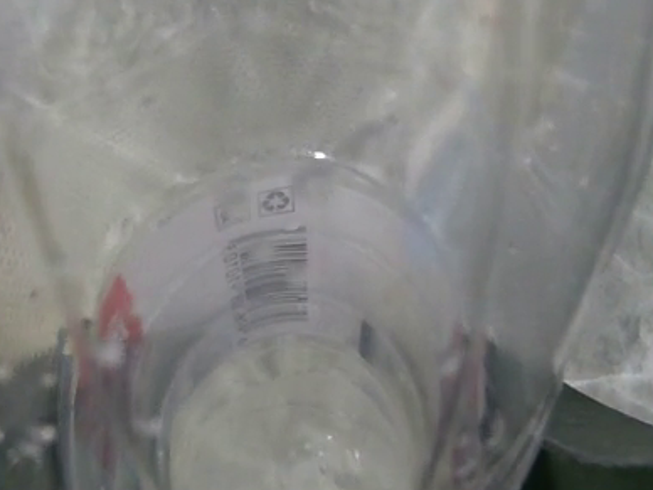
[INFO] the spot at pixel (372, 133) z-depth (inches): 12.7
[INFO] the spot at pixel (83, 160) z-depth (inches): 13.8
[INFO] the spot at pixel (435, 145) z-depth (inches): 12.1
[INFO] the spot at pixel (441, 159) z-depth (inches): 11.9
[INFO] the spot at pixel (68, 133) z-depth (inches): 14.2
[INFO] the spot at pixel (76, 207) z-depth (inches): 13.1
